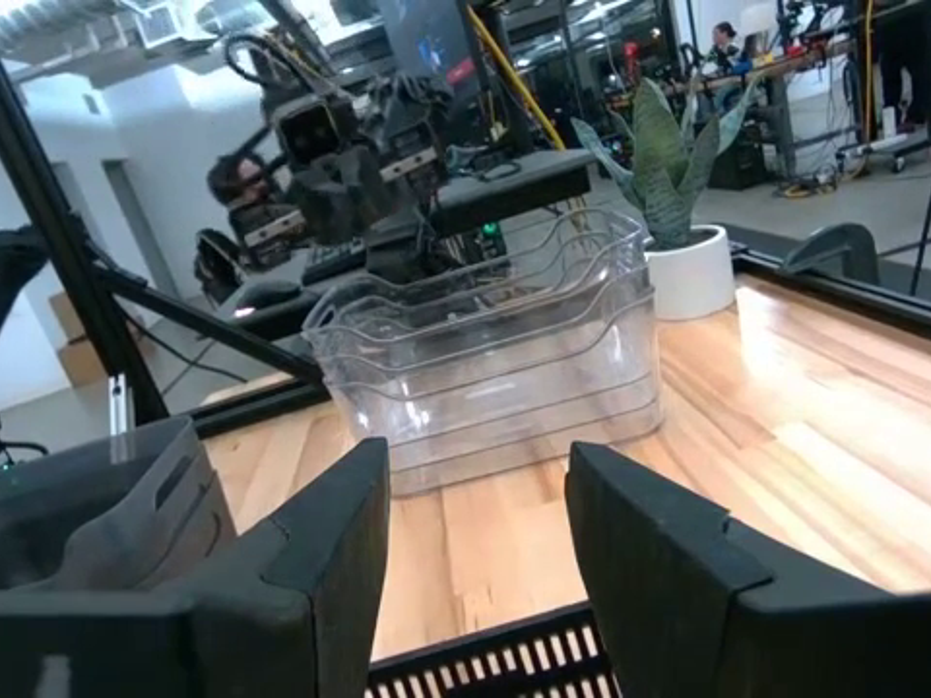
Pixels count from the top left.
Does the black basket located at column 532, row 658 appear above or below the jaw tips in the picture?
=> below
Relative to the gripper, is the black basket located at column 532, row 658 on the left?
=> no
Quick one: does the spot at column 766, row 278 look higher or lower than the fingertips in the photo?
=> higher
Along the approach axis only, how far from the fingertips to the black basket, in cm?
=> 10.3 centimetres
